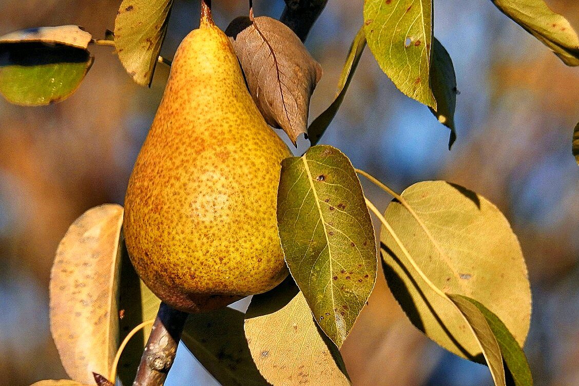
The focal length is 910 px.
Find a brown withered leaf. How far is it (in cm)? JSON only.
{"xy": [276, 72], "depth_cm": 33.8}
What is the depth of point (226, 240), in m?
0.310
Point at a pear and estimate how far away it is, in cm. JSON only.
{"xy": [207, 185], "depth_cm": 31.0}
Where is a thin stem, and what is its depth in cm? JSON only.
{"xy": [405, 250], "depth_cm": 36.1}
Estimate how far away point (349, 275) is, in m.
0.305
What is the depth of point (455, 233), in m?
0.395
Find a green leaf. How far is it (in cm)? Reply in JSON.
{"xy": [328, 237], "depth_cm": 30.9}
